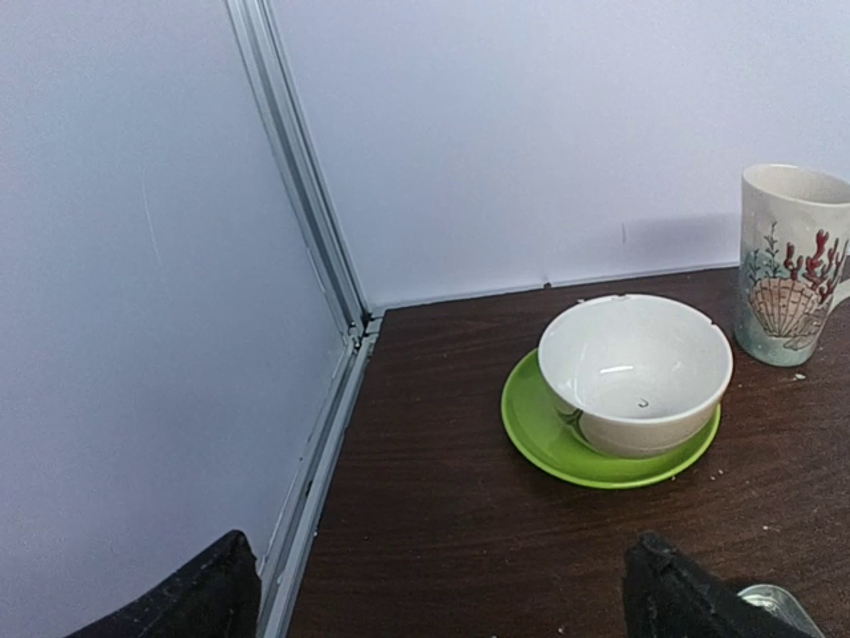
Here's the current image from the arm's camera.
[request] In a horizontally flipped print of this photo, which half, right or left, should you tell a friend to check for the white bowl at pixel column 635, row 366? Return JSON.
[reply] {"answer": "left"}
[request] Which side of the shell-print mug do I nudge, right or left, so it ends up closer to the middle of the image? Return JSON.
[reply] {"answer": "right"}
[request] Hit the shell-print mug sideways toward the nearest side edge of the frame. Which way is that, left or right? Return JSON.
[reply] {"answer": "right"}
